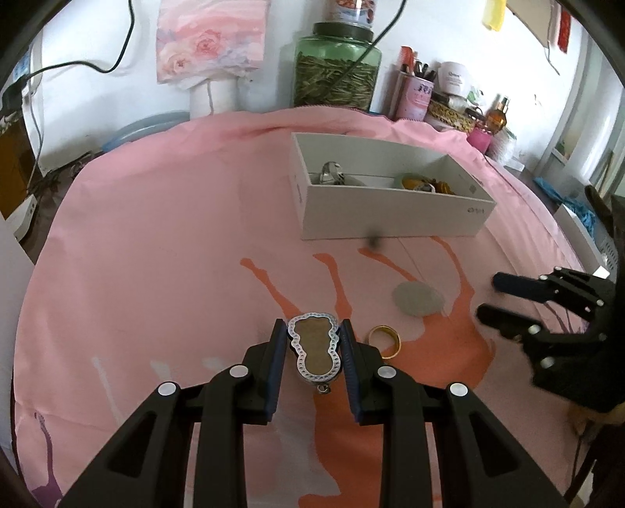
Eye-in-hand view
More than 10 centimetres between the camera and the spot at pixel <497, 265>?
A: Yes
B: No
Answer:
A: Yes
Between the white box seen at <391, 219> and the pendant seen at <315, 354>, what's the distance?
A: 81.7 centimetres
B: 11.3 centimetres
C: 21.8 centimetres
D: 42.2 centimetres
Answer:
B: 11.3 centimetres
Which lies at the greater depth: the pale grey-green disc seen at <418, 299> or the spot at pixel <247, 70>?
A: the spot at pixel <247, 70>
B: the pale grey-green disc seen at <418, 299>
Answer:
A: the spot at pixel <247, 70>
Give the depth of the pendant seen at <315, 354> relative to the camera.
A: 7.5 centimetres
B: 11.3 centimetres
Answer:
B: 11.3 centimetres
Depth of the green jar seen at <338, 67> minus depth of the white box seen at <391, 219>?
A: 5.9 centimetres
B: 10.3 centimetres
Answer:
A: 5.9 centimetres
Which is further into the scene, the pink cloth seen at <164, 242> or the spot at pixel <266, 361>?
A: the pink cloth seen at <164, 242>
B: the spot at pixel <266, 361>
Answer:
A: the pink cloth seen at <164, 242>
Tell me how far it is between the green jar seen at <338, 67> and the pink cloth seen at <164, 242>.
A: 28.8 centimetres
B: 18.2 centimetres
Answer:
A: 28.8 centimetres
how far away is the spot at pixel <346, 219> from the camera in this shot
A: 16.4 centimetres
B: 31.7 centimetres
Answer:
A: 16.4 centimetres
